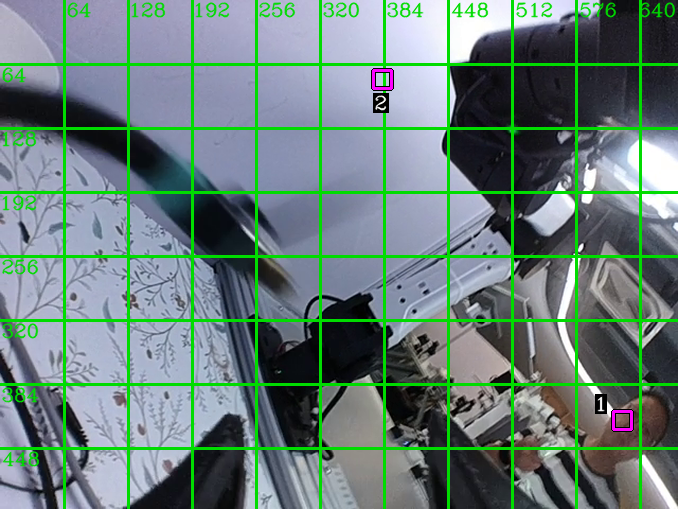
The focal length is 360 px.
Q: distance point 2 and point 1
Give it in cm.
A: 106.2
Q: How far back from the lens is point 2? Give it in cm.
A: 45.3
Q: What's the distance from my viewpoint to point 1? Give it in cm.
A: 71.3
